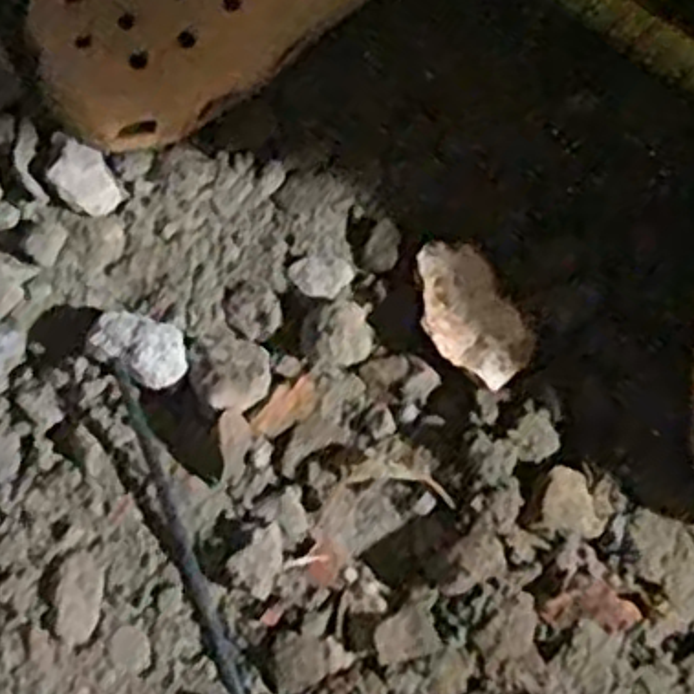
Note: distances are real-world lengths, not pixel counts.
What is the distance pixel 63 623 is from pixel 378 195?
22.4 centimetres

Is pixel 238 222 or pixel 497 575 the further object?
pixel 238 222

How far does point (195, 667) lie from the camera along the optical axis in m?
0.40

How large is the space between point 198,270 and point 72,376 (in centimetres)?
7.1

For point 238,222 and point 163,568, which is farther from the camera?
point 238,222

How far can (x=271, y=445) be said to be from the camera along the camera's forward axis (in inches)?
16.80

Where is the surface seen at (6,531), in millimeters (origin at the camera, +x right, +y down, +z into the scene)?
(-134, 73, 406)

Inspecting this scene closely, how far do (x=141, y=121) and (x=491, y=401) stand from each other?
0.19 metres

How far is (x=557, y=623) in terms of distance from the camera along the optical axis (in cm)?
40.9

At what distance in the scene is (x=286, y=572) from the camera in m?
0.41

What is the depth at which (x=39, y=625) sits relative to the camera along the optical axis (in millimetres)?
397

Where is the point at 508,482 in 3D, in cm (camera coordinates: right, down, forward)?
(6.3, 5.3, 41.9)

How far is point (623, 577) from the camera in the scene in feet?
1.37

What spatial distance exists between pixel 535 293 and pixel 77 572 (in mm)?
219

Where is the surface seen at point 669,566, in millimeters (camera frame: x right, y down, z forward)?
(125, 86, 422)

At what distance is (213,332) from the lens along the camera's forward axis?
44.3 cm

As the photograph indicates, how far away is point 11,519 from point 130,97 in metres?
0.18

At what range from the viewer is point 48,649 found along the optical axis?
0.40 m

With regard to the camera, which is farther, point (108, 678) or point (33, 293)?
point (33, 293)

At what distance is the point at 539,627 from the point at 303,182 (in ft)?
0.69

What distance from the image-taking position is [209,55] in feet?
1.46
